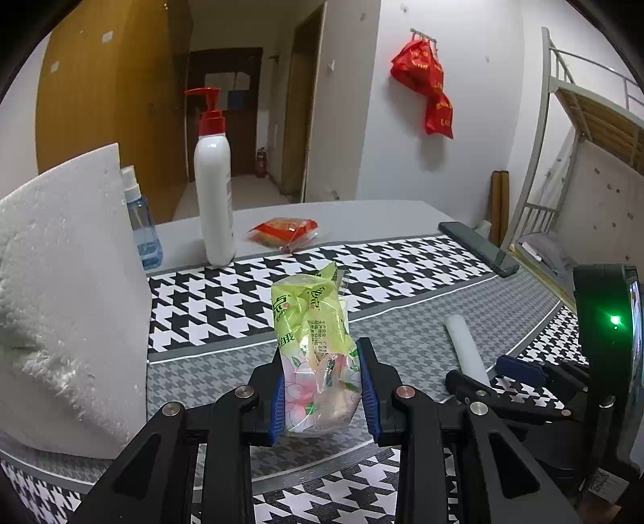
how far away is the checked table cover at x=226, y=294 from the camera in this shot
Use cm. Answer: 23.6 centimeters
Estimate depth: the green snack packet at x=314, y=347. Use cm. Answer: 10.7 centimeters
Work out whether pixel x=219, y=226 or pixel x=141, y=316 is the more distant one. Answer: Pixel x=219, y=226
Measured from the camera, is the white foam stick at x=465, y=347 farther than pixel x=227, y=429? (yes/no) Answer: Yes
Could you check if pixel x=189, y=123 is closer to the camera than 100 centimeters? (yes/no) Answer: No
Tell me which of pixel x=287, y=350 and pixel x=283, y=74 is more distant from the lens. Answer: Pixel x=283, y=74
